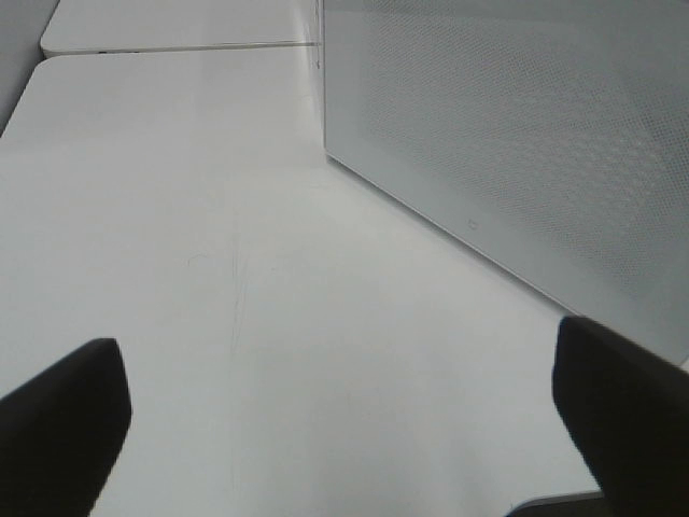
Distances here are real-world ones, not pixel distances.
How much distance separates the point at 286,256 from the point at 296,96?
9.65 inches

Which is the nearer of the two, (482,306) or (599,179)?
(599,179)

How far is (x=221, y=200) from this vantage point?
1.688 ft

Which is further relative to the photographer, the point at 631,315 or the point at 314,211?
the point at 314,211

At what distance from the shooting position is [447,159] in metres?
0.427

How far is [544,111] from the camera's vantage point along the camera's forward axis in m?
0.340

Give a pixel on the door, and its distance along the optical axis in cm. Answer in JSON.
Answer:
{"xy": [517, 140], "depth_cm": 36.7}

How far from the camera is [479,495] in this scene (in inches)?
13.46

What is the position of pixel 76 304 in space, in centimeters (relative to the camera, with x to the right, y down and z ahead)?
(-21.5, 5.6, 43.4)

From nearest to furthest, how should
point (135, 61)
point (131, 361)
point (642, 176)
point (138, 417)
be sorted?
1. point (642, 176)
2. point (138, 417)
3. point (131, 361)
4. point (135, 61)

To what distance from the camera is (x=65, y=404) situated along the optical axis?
96 mm

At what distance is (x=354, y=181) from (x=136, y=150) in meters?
0.234

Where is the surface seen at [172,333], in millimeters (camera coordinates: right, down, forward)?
(-133, 77, 417)

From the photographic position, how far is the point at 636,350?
10.1cm

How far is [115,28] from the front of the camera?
73.1 centimetres

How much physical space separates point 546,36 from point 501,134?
0.077 m

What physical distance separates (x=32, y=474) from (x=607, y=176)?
1.100 feet

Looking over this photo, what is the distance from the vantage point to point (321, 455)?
357mm
